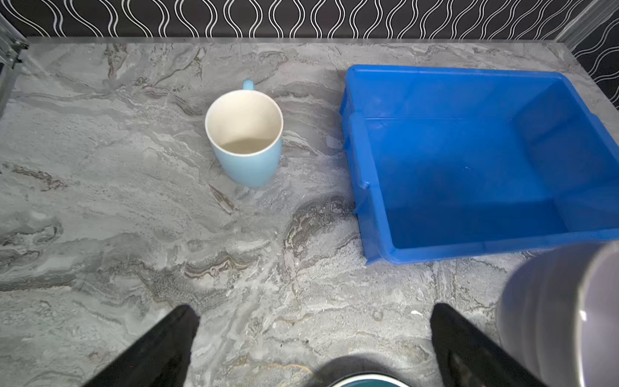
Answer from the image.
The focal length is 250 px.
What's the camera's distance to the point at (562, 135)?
0.372 meters

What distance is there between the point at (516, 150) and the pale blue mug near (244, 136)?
0.464 meters

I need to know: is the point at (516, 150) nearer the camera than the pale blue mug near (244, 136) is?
no

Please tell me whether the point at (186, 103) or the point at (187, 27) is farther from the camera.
the point at (187, 27)

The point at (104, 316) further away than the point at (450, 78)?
no

